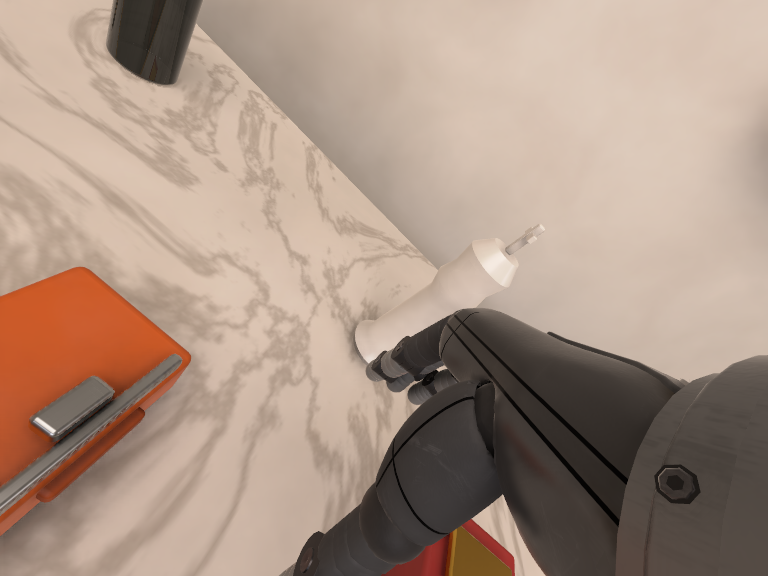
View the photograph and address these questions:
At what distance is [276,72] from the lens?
0.838 metres

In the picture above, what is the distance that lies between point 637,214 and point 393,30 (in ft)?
2.270

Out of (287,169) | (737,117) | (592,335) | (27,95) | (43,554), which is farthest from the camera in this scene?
(592,335)

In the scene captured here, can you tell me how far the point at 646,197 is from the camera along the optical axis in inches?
28.67

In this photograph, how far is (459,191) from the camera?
2.766 ft

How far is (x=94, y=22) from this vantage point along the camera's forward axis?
1.441 feet

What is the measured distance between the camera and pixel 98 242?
28.6 centimetres

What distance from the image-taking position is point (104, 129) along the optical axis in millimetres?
355

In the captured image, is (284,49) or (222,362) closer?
(222,362)

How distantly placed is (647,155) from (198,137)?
0.855m

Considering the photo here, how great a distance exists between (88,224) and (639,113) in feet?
3.016

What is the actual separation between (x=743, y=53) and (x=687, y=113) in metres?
0.106

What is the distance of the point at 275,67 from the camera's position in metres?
0.833

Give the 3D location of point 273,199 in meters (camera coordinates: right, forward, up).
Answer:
(-0.163, 0.479, 0.131)

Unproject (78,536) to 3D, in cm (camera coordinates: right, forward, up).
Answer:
(-17.8, 18.9, -14.5)

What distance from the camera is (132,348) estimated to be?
193mm

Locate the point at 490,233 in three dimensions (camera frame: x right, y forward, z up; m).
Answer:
(0.285, 0.871, 0.146)

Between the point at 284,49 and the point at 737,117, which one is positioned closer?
the point at 737,117

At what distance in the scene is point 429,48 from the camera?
71.7 cm

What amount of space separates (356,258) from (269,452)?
1.057 ft

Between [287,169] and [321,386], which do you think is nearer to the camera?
[321,386]

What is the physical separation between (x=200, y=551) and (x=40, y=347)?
0.541 ft

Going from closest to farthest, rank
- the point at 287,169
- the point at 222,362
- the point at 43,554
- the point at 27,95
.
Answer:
the point at 43,554
the point at 222,362
the point at 27,95
the point at 287,169
